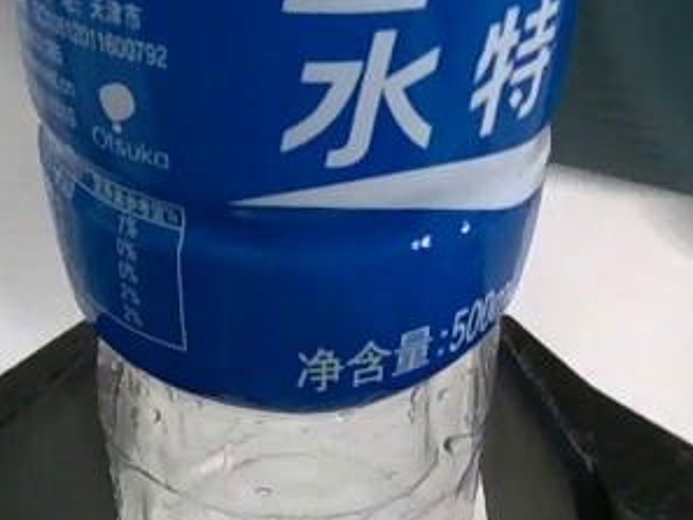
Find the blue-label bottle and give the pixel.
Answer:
[309, 106]

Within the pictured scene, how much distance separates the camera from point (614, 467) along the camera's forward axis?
3.32 inches

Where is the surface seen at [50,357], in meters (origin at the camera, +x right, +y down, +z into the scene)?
(-0.039, 0.013, 0.120)

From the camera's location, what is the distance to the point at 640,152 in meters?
0.183

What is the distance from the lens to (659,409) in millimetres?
657

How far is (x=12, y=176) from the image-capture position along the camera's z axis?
0.329m

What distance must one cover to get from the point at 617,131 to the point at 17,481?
0.443 ft

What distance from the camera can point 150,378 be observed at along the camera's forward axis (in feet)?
0.348

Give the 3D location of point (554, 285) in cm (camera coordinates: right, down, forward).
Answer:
(12.5, 1.5, 55.2)

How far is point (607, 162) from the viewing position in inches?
7.83

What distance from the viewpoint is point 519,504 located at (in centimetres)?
11.2

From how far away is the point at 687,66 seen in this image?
0.546 ft
